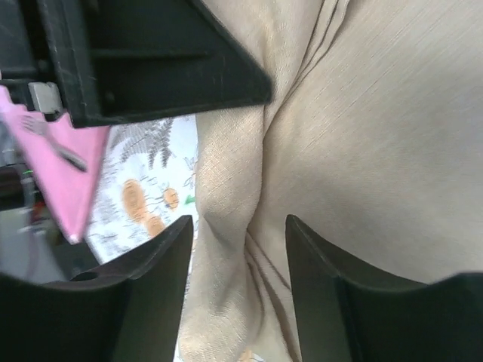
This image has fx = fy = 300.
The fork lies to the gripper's left.
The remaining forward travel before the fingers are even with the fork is 22.3cm.
